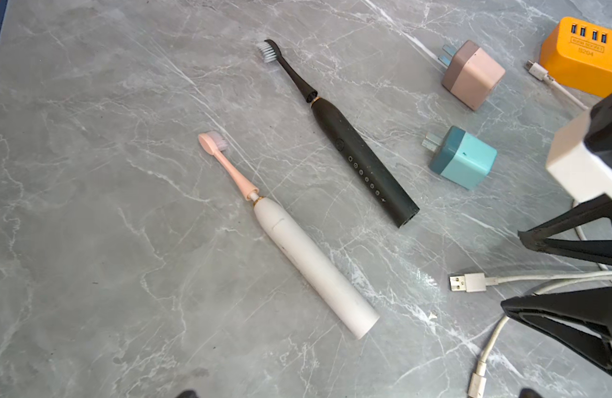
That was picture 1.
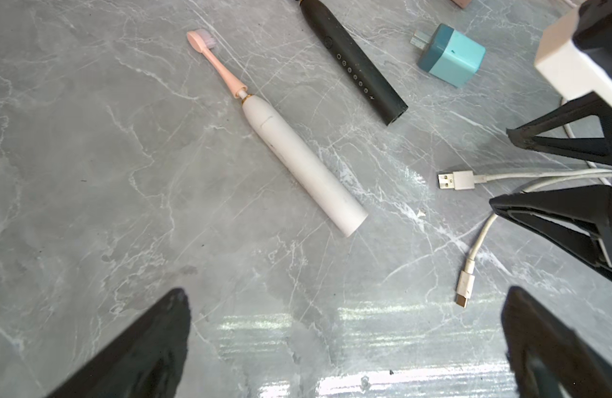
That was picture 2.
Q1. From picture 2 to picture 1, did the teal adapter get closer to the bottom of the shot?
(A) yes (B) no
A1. (A) yes

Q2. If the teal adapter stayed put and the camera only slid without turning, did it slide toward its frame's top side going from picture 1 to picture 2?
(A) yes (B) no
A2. (B) no

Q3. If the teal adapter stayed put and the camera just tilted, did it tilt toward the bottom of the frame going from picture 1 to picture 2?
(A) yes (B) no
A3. (A) yes

